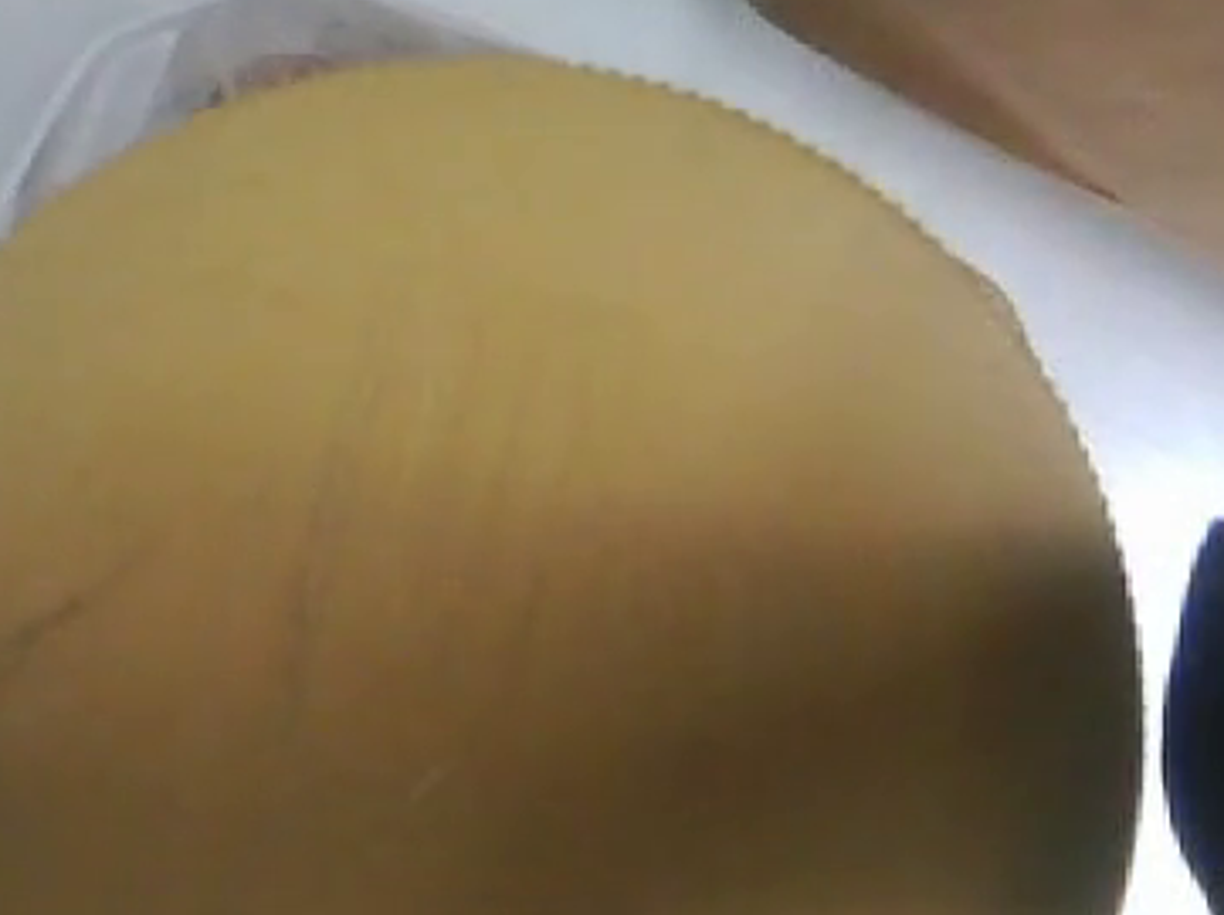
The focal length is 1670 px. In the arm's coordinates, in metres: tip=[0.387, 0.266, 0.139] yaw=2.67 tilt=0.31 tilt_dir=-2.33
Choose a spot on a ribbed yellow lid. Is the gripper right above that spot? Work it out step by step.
Ribbed yellow lid: pixel (449, 635)
Going straight down, the gripper lands at: (482, 726)
Error right in the picture ≈ -0.004 m
Error up in the picture ≈ 0.009 m
Picture right, in the arm's axes = (cos(yaw), sin(yaw)) = (cos(2.67), sin(2.67)) = (-0.891, 0.454)
Picture up, in the arm's axes = (-sin(yaw), cos(yaw)) = (-0.454, -0.891)
Move = error right * picture right + error up * picture up = -0.004 * (-0.891, 0.454) + 0.009 * (-0.454, -0.891) = (-0.001, -0.010) m
Target = tip + move = (0.387, 0.266) + (-0.001, -0.010) = (0.386, 0.256) m
Length of the move = sqrt((-0.001)^2 + (-0.010)^2) = 0.010 m
Lined up (within 0.02 m)? 0.010 < 0.02, so yes
